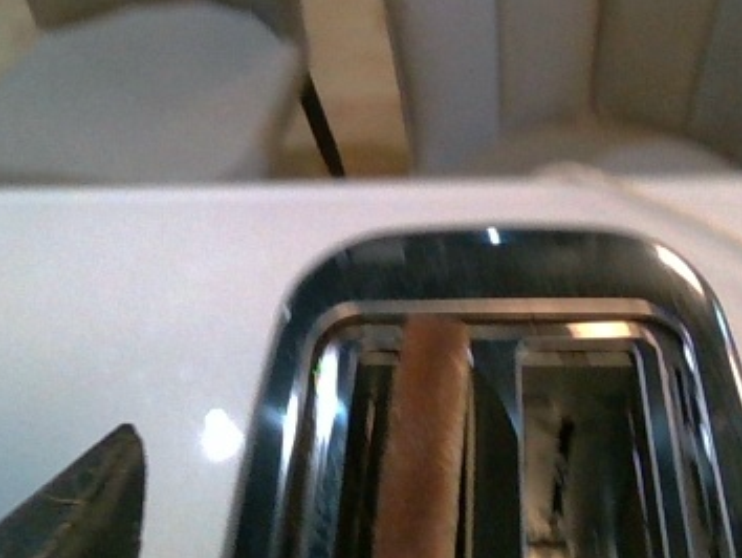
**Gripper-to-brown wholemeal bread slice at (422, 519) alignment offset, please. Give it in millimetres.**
left 1 millimeter, down 80 millimeters

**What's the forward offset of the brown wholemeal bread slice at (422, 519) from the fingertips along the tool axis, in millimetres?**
about 67 millimeters

